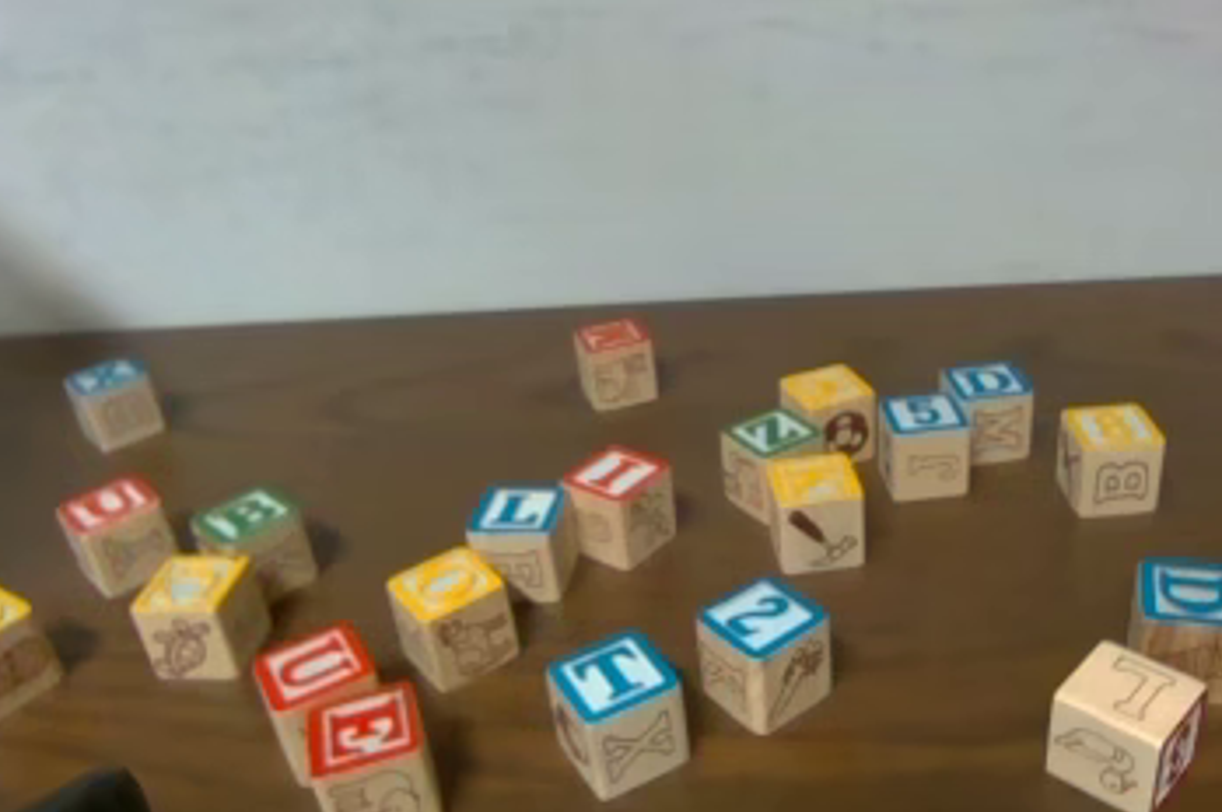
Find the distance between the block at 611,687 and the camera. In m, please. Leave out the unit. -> 0.318
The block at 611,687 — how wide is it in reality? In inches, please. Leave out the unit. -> 1.4
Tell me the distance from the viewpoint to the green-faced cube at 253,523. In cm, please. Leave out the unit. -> 40.7
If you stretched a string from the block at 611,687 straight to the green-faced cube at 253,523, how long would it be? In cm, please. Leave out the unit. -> 16.8
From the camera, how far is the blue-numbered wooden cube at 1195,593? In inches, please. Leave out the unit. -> 13.2
